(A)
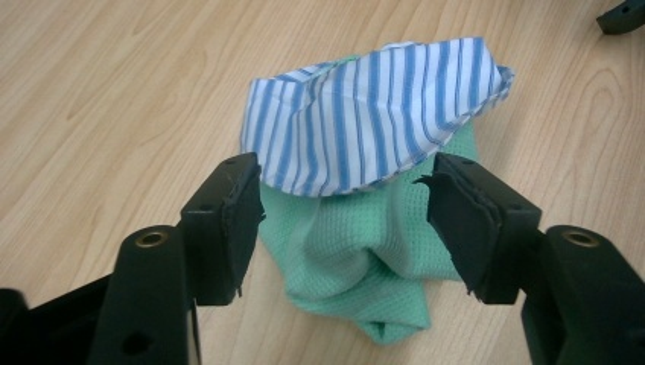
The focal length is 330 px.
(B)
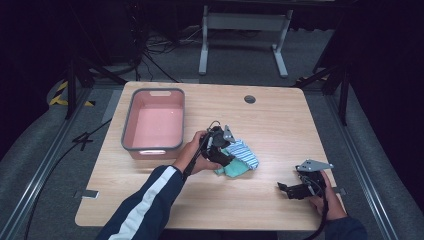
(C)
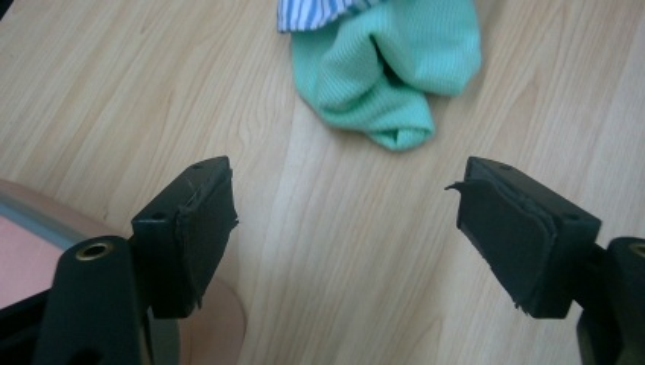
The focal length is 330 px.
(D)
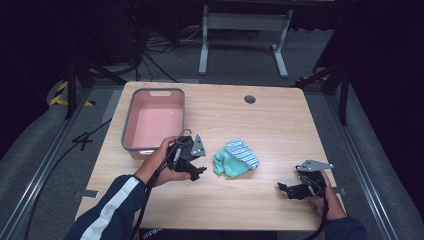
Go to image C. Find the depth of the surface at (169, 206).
approx. 7.4 cm

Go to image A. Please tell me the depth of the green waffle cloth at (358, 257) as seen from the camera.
approx. 12.5 cm

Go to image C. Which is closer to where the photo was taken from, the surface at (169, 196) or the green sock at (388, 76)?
the surface at (169, 196)

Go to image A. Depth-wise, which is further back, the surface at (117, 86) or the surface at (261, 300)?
the surface at (117, 86)

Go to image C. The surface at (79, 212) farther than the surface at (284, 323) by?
approx. 6.0 cm

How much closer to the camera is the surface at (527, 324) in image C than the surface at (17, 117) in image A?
6.9 cm

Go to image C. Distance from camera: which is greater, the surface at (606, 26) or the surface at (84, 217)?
the surface at (84, 217)

